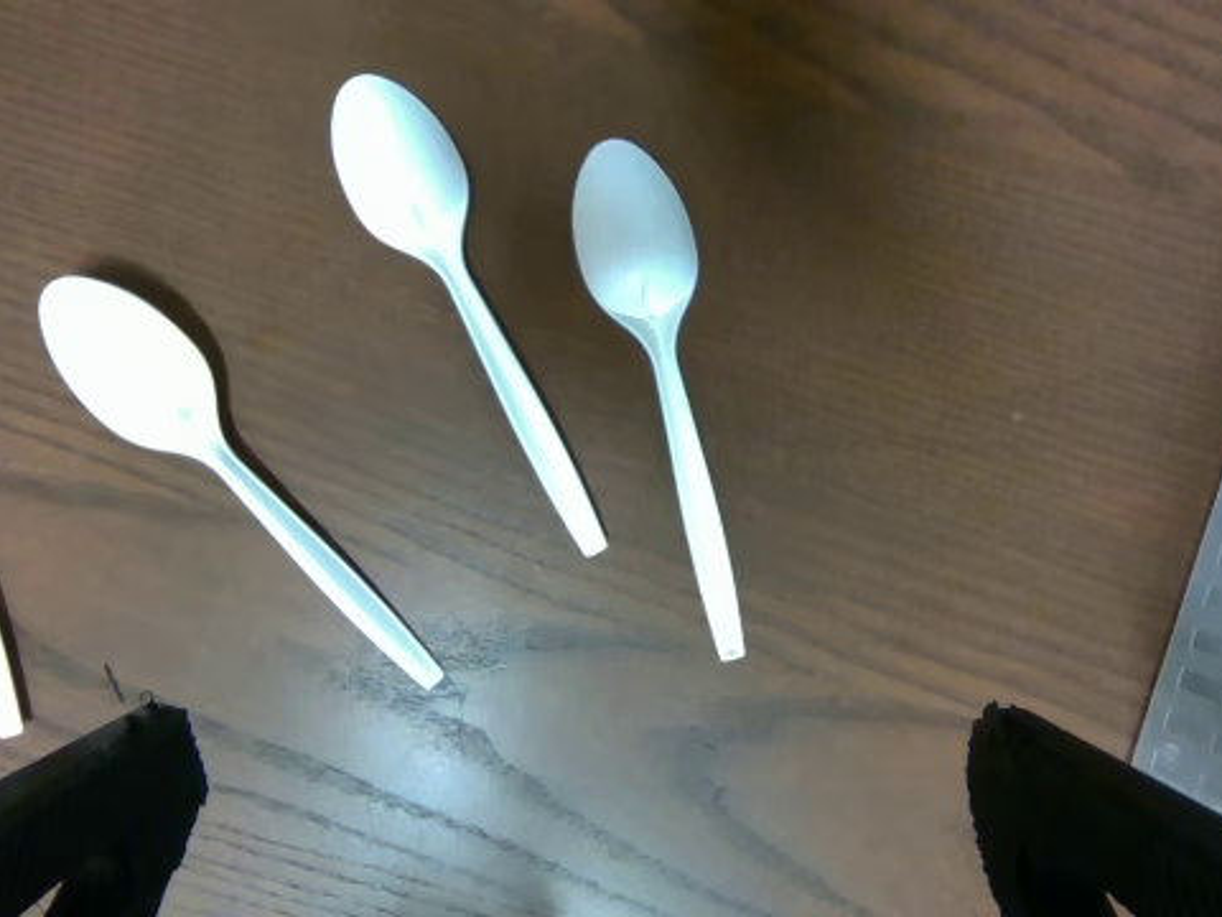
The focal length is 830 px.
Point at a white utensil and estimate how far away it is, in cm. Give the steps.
Pixel: (400, 166)
Edge pixels: (353, 77), (591, 553)
Size in the image = √((591 − 353)² + (553 − 77)²) = 532 px
Actual size ≈ 16.8 cm
Depth = focal length × actual size / size in the image = 830 × 16.8 / 532 = 26.2 cm
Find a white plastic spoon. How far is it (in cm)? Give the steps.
Pixel: (128, 360)
Edge pixels: (49, 284), (441, 677)
Size in the image = √((441 − 49)² + (677 − 284)²) = 555 px
Actual size ≈ 17.5 cm
Depth = focal length × actual size / size in the image = 830 × 17.5 / 555 = 26.2 cm
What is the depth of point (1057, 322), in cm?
26.4
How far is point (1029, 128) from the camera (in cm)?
26.2
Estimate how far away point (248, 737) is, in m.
0.267
